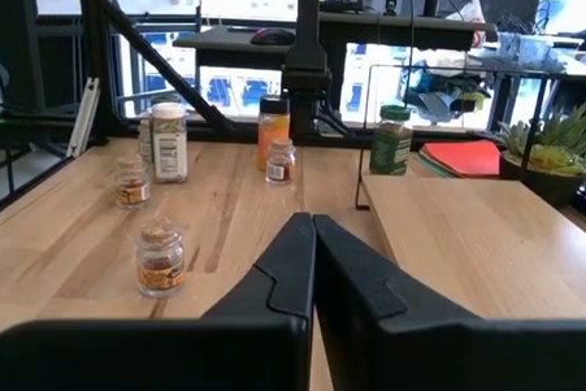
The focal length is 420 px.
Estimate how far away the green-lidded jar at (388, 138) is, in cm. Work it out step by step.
Physical size ≈ 5.2 cm
Opposite edges: (375, 137), (410, 142)
Size in the image = sqrt((410 - 375)^2 + (142 - 137)^2) = 35 px
Distance from the camera = focal length * physical size / size in the image = 420 * 5.2 / 35 = 62.4 cm
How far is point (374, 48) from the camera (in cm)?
106.9
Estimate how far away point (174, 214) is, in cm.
50.7
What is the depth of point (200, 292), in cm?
37.3
